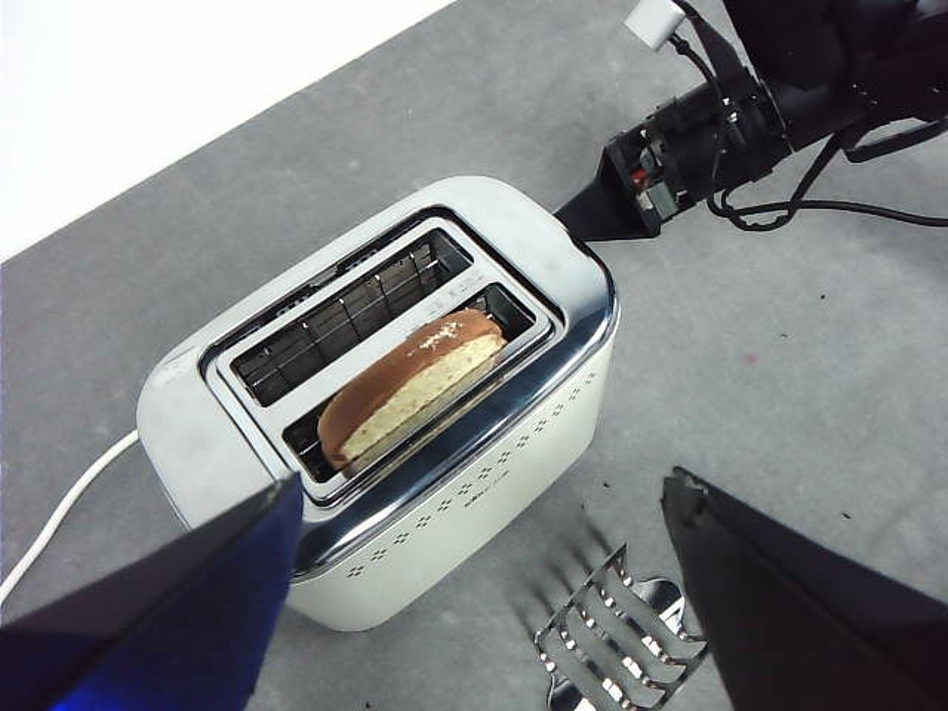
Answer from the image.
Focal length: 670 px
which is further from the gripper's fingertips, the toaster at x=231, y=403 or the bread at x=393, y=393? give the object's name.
toaster

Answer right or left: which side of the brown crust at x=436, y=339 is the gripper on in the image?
right

